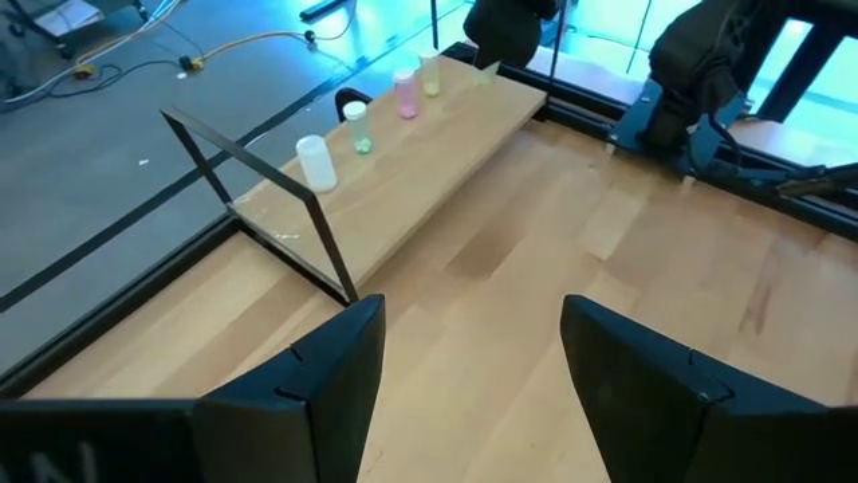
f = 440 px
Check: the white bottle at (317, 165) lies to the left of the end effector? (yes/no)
Yes
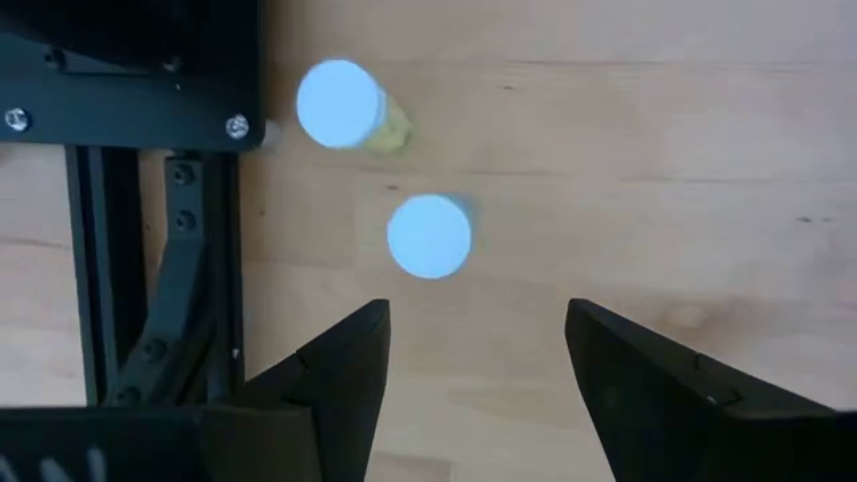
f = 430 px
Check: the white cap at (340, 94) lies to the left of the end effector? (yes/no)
Yes
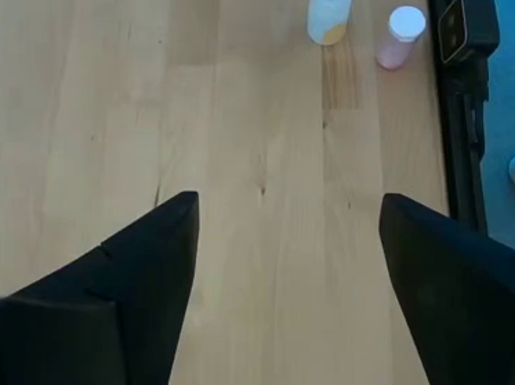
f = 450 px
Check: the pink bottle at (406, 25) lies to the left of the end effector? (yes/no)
No
